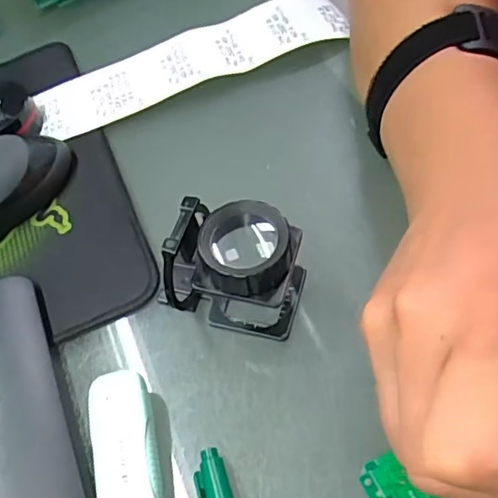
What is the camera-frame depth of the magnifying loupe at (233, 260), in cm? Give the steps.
Opposite edges: (162, 272), (306, 272)
Actual size parallel to the image plane ~ 6.4 cm
Apparent size = 306 - 162 = 144 px
Focal length ~ 550 px
Distance from the camera = focal length * actual size / apparent size = 550 * 6.4 / 144 = 24.4 cm
